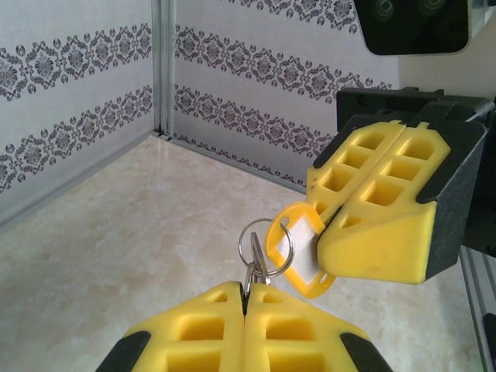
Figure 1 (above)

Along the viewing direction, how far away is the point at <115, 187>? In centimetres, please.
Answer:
~57.6cm
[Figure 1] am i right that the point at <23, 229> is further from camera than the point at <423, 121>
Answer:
yep
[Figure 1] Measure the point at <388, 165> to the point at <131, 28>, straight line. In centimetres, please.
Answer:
~63.9cm
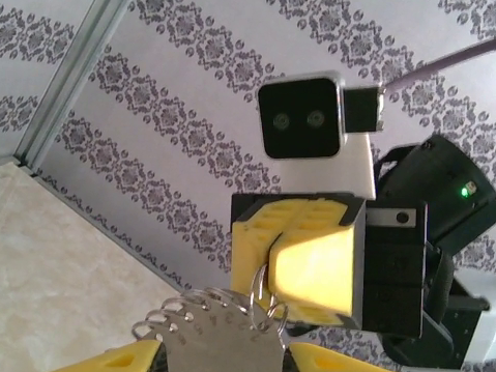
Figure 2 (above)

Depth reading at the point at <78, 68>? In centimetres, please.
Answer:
~67.8cm
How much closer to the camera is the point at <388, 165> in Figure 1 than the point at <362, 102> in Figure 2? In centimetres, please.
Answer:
9.9cm
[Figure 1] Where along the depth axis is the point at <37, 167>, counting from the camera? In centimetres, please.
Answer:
~51.7cm
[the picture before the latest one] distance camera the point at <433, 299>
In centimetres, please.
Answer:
~49.0cm
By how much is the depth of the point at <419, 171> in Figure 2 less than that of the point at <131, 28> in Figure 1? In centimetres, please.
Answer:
32.8cm
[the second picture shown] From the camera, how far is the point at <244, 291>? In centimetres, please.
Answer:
~15.2cm
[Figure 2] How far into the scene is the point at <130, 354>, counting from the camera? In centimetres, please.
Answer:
~8.0cm
